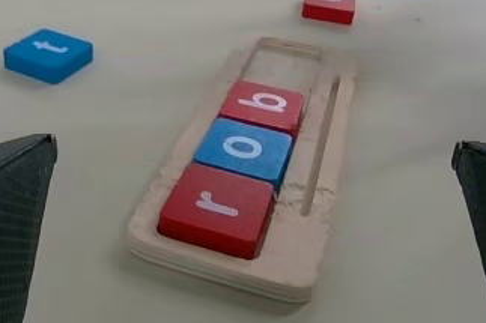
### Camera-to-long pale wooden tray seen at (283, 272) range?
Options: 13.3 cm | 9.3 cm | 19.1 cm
19.1 cm

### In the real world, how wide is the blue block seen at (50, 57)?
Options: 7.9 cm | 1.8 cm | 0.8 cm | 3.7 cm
3.7 cm

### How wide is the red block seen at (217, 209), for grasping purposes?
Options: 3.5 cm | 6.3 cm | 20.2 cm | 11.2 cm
3.5 cm

